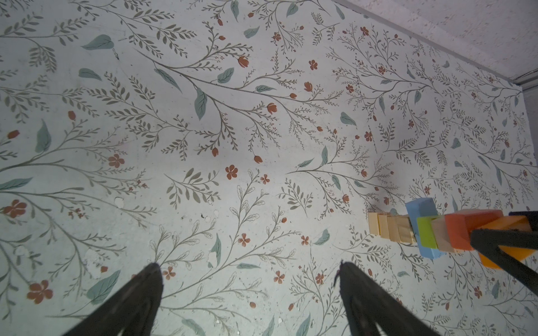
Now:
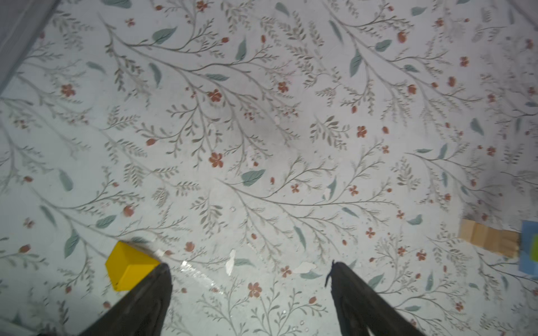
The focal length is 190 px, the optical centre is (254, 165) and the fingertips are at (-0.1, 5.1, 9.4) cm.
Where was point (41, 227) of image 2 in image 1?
out of view
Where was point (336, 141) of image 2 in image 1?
[205, 195]
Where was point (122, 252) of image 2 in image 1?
out of view
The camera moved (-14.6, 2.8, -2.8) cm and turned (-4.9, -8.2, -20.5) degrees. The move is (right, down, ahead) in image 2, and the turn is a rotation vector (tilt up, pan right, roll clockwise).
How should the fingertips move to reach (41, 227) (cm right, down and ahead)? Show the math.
Same point in image 1: out of view, so can't triangulate
Depth by eye ≈ 20.8 cm
Right of the camera ≈ -23.4 cm
Down from the camera ≈ 6.4 cm
Offset = (right, down, depth) − fingertips = (-23.4, 6.4, 20.8) − (-0.1, 5.1, 9.4) = (-23.3, 1.3, 11.4) cm
Between the fingers? no
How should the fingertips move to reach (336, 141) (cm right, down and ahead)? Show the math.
Same point in image 1: (205, 195)
Lens distortion: small
Without the rotation = (205, 195) rotated by (4.9, 8.2, 20.5) degrees = (229, 165)
Disparity in x = 229 − 336 = -107 px
Pixels from centre = 229 − 254 = -25 px
Depth = (focal length × move right − pixels from centre × move ahead) / disparity = (190 × (-14.6) − (-25) × (-2.8)) / (-107) = (-2774 − 70) / (-107) = -2844 / (-107) = 26.6 cm
Right of the camera ≈ 11.5 cm
Down from the camera ≈ -3.2 cm
Offset = (right, down, depth) − fingertips = (11.5, -3.2, 26.6) − (-0.1, 5.1, 9.4) = (11.6, -8.3, 17.2) cm
Between the fingers? no
